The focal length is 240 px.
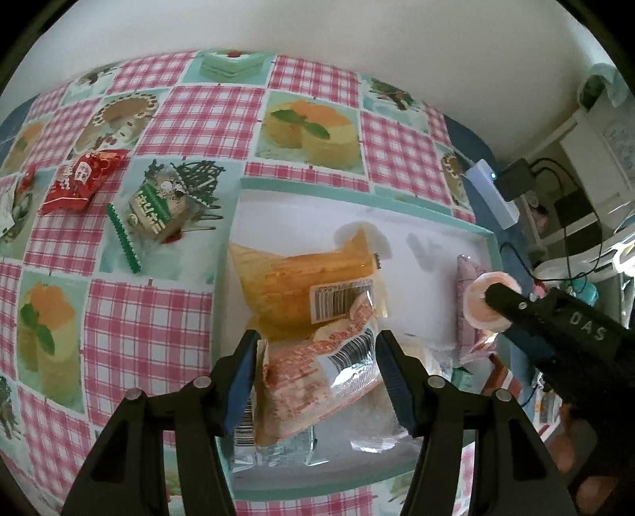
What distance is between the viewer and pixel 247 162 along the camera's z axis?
205 mm

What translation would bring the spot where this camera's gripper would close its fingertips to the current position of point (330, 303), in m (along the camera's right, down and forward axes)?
(0.009, -0.017, 0.013)

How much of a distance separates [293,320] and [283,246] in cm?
7.1

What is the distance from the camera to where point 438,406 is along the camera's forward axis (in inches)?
2.46

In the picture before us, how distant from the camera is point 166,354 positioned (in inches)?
5.71

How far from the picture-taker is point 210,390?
7.1 centimetres

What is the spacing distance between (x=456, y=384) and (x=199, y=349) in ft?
0.69

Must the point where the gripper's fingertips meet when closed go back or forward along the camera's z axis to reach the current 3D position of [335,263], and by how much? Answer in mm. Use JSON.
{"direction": "forward", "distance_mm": 21}

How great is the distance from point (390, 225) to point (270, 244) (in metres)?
0.12

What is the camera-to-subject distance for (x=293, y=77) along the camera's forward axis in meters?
0.24

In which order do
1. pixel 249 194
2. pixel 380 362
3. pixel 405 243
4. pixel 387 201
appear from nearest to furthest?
pixel 380 362
pixel 249 194
pixel 387 201
pixel 405 243

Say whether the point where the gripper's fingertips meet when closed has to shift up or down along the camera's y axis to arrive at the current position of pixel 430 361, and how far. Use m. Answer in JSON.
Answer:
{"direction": "down", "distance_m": 0.033}

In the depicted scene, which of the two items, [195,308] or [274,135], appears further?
[274,135]

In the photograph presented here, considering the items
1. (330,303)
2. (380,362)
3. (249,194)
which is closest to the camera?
(380,362)

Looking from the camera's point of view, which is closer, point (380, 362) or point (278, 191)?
point (380, 362)

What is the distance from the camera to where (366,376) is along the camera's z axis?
0.12 m

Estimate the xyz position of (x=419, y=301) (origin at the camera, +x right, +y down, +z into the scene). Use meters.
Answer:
(0.097, 0.027, 0.214)

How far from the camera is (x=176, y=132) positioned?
19.2cm

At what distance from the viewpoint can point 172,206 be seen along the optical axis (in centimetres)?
15.5

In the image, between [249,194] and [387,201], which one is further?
[387,201]

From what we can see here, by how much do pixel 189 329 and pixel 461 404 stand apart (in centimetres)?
16.8

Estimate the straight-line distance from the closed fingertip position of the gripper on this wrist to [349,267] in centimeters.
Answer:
5.0

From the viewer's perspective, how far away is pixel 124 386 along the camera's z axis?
0.13 metres

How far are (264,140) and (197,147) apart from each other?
6.8cm

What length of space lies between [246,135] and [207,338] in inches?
7.69

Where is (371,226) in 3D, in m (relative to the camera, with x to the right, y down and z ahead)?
(0.051, -0.043, 0.220)

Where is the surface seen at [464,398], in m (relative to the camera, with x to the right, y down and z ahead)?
(0.054, 0.046, 0.068)
